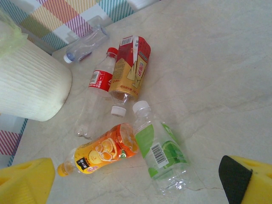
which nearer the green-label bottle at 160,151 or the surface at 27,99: green-label bottle at 160,151
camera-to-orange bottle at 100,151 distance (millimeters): 309
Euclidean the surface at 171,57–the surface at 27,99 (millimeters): 407
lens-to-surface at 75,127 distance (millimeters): 374
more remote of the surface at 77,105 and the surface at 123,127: surface at 77,105
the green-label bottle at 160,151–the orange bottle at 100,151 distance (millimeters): 120
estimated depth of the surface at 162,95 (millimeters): 349
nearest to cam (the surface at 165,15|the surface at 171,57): surface at 171,57
